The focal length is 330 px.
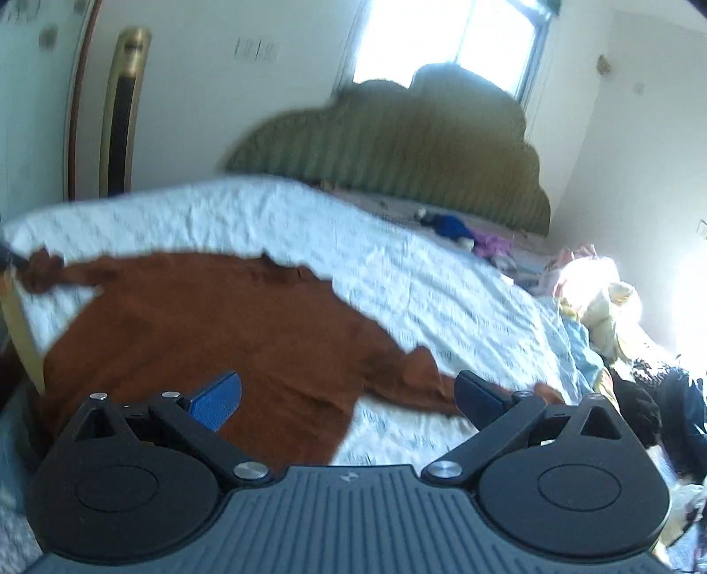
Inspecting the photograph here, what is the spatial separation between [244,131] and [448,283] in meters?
1.042

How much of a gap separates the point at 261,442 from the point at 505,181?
1968 mm

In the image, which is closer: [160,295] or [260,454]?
[260,454]

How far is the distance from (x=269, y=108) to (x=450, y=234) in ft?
3.022

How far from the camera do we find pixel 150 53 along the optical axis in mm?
854

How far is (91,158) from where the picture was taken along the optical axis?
3.275 ft

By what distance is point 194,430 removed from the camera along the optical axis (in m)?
0.069

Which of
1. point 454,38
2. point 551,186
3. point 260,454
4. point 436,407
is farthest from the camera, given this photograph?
point 551,186

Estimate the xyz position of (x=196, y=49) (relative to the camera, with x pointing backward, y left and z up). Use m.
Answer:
(-0.931, 0.605, 0.978)

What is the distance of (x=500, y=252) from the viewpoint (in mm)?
1239

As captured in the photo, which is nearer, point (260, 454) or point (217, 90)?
point (260, 454)

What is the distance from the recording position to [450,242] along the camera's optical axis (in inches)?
49.90

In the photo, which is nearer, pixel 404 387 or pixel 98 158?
pixel 404 387

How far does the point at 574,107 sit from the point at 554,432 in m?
2.581

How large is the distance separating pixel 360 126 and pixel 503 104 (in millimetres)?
863

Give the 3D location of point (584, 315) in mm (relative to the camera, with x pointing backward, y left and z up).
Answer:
(-818, -714, -62)

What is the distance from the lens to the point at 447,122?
56.18 inches

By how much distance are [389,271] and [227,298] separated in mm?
390

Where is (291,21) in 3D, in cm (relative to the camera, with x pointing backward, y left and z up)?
(-98.9, 23.5, 112.1)

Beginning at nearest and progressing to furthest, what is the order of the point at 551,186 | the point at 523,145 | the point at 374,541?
the point at 374,541, the point at 523,145, the point at 551,186

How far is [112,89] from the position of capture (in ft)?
2.397

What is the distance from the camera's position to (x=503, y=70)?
4.643 ft

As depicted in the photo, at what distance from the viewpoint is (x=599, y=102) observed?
1.610m
